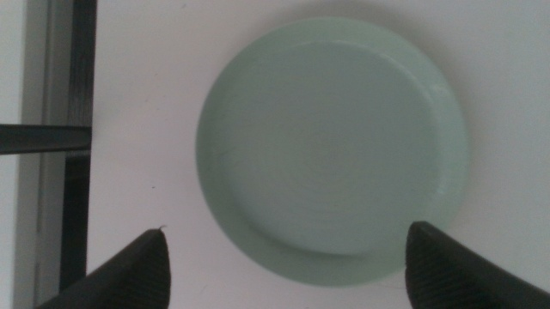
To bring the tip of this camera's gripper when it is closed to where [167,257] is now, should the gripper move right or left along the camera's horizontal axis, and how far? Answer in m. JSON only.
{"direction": "left", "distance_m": 0.036}

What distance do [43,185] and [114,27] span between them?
139mm

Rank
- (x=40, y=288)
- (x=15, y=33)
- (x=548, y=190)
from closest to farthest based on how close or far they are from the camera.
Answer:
1. (x=548, y=190)
2. (x=15, y=33)
3. (x=40, y=288)

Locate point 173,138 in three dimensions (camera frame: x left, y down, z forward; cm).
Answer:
(7.5, -1.2, 29.0)

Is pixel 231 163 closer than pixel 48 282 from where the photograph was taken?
Yes

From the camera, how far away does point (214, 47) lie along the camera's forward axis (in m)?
0.291

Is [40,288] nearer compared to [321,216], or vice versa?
[321,216]

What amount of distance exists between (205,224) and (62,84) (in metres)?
0.166

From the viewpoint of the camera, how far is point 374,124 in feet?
0.919

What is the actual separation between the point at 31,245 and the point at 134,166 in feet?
0.365

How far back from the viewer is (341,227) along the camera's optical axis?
0.920ft

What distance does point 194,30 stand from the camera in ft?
0.959

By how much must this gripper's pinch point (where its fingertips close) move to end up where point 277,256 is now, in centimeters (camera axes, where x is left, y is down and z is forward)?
(0.2, 4.2, 16.0)

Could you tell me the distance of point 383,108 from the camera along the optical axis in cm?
28.0

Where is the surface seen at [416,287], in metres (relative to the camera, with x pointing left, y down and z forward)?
(-0.040, 0.038, 0.111)

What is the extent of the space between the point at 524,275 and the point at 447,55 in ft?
0.537

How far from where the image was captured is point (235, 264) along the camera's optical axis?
0.287 metres

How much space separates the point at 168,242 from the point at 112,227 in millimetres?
44

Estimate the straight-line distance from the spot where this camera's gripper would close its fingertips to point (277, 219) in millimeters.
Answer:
165

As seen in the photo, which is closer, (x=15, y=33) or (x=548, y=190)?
(x=548, y=190)

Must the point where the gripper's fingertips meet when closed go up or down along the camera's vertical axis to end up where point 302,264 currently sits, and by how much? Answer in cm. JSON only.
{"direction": "down", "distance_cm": 4.8}

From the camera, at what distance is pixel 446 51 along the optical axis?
27.8 centimetres

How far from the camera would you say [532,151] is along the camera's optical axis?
0.272 metres

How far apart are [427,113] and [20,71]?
307 mm

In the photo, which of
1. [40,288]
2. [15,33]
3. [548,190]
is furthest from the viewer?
[40,288]

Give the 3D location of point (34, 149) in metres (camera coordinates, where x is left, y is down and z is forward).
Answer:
(0.147, -0.003, 0.240)

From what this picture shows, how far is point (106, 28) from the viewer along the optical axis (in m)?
0.298
